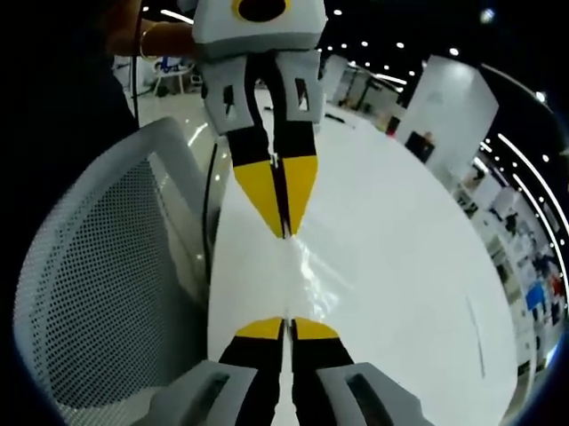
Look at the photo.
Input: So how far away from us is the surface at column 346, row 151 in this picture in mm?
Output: 625 mm
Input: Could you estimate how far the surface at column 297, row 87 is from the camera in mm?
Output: 97 mm
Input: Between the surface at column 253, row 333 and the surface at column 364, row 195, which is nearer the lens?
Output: the surface at column 253, row 333
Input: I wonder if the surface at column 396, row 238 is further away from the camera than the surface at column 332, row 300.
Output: yes
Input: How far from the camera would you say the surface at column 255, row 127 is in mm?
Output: 100 mm
